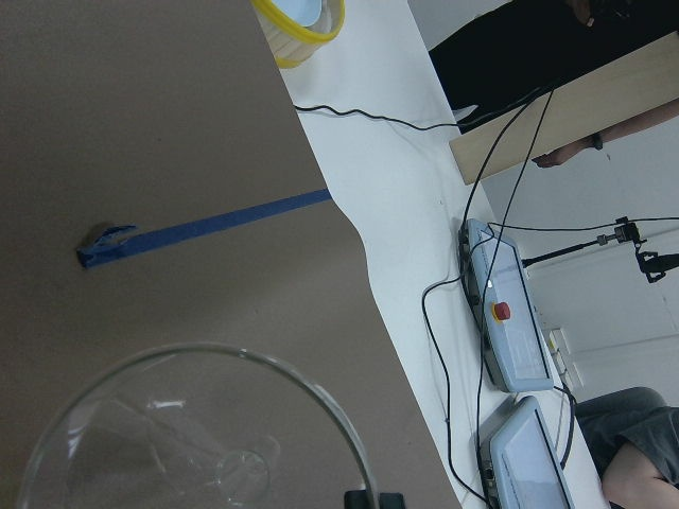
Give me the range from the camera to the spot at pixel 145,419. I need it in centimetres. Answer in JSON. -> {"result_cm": 23.6}
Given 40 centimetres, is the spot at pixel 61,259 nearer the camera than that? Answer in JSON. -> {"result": true}
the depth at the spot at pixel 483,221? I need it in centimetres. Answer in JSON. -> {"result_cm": 100.5}
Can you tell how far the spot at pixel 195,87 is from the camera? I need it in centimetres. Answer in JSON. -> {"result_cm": 33.6}
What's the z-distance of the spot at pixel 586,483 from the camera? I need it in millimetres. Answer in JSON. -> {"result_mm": 999}
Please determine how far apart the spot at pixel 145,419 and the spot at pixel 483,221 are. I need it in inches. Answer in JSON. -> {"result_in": 34.4}
